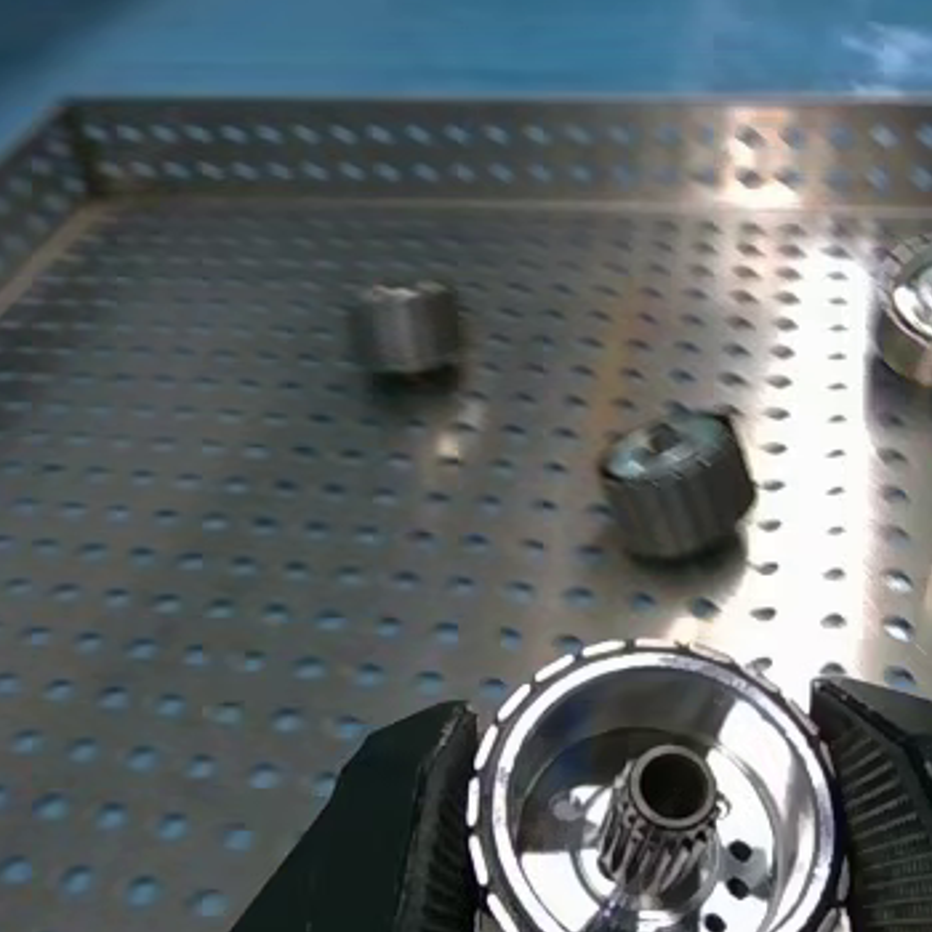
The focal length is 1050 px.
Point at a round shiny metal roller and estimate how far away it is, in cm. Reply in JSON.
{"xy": [653, 816], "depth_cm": 9.0}
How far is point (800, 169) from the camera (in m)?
0.37
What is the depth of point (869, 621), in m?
0.25
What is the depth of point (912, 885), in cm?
8.0
